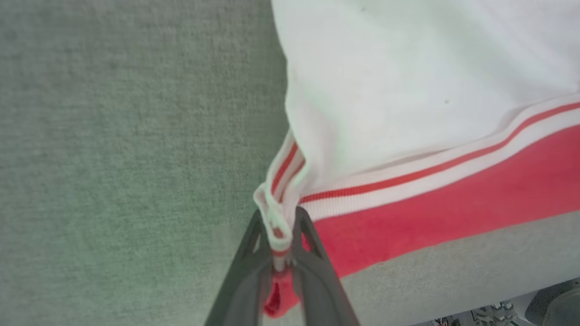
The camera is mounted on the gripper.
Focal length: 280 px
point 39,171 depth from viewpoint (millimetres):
92
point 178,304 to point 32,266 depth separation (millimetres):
27
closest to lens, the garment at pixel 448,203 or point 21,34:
point 21,34
